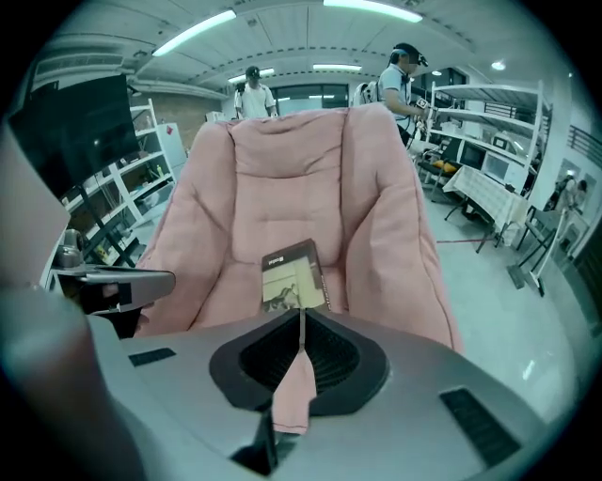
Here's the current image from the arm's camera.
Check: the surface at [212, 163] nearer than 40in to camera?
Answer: yes
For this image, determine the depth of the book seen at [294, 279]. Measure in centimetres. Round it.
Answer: 33
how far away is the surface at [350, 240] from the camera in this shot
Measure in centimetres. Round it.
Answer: 36
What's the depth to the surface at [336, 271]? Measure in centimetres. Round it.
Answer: 36
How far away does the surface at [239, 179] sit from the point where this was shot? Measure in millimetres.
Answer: 424
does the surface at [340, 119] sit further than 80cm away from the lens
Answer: no
